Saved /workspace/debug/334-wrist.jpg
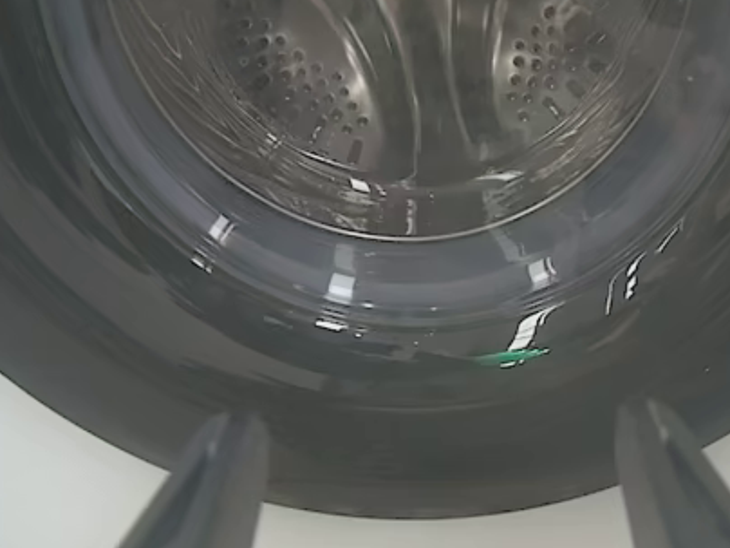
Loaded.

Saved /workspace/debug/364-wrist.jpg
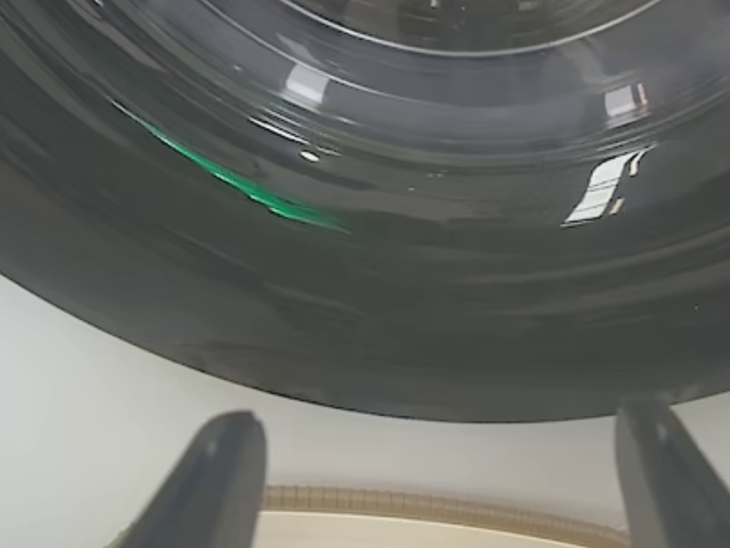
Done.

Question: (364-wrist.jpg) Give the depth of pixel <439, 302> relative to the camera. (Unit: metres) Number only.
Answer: 0.327

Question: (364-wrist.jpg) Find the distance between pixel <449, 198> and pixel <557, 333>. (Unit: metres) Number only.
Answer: 0.064

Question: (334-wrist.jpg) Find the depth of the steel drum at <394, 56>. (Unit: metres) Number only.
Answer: 0.425

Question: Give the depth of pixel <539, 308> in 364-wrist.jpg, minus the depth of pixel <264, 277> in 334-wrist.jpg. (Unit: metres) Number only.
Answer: -0.127

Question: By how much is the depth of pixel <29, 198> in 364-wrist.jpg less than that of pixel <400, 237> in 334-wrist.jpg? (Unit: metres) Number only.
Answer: 0.143

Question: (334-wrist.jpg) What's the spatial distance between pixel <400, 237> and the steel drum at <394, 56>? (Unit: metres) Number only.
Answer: 0.090

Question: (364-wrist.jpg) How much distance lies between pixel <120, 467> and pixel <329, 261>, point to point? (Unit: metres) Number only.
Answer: 0.189

